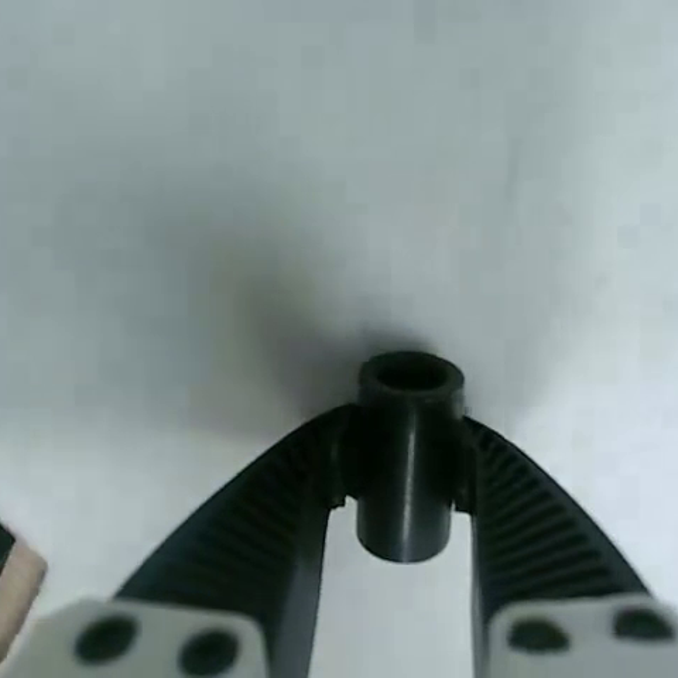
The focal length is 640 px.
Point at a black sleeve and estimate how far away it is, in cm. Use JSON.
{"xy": [410, 425], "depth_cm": 12.2}
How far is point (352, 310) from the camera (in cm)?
14.1
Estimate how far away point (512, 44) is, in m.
0.120
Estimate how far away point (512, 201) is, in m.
0.132
